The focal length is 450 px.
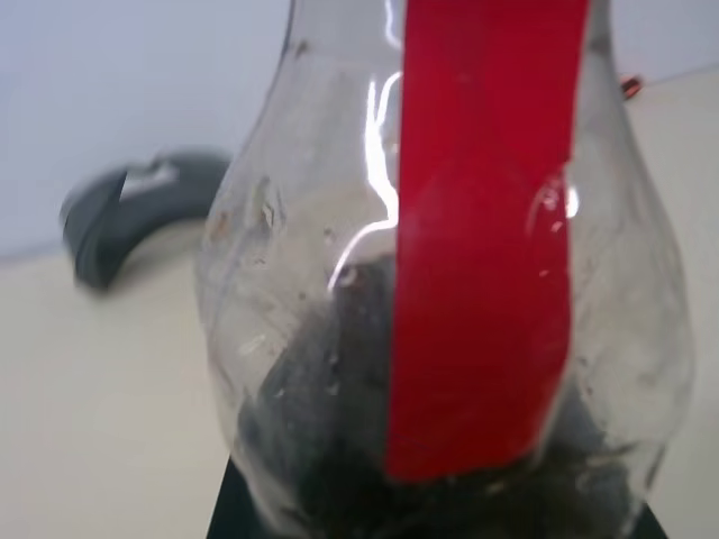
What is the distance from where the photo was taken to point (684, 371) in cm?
16.3

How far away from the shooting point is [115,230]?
1.303 feet

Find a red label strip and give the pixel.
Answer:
(484,225)

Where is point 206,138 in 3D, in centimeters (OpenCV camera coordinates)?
(-16.6, -14.8, 48.4)

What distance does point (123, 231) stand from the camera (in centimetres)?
40.2

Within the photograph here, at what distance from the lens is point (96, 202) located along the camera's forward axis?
0.37 metres

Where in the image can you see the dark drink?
(325, 460)

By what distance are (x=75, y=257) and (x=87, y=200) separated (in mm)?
49

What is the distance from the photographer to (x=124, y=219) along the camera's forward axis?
0.40 meters

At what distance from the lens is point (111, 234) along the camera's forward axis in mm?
395

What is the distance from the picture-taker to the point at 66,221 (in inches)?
14.21

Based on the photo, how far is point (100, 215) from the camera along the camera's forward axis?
1.213 ft

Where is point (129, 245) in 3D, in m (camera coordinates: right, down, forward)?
(-0.211, -0.025, 0.408)

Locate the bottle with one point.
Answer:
(336, 282)
